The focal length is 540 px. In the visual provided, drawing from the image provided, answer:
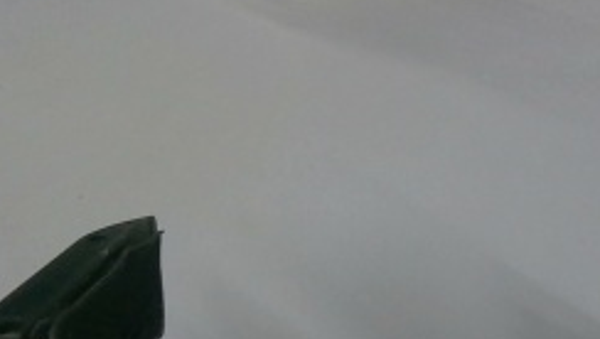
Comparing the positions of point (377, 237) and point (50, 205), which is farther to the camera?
point (50, 205)

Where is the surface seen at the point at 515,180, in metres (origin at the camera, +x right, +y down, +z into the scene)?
(0.076, 0.004, 0.185)

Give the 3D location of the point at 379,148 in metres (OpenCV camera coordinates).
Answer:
(0.031, -0.008, 0.205)

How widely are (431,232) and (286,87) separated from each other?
10.1cm

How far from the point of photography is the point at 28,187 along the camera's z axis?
0.699 feet

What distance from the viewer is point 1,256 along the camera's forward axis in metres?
0.189

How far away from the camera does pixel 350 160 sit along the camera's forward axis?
0.203 meters

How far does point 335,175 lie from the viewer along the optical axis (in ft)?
0.649

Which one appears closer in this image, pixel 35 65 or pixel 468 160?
pixel 468 160

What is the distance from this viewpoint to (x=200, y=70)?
0.259 metres

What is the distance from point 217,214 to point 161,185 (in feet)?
0.096

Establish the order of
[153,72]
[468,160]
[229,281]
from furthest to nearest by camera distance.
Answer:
[153,72]
[468,160]
[229,281]

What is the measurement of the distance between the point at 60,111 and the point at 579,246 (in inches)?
8.59

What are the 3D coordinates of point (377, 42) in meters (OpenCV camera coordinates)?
(0.037, -0.060, 0.259)

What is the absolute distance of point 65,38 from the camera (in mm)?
296

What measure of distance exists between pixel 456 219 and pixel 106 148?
0.142 metres

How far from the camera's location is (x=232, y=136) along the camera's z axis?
0.726ft

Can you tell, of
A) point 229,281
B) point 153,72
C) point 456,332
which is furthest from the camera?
point 153,72

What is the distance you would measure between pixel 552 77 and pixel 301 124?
0.109 metres

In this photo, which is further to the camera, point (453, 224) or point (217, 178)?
point (217, 178)

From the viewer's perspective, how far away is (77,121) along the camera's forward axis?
24.1 centimetres

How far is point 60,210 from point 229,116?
75 mm

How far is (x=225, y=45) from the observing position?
0.273 m
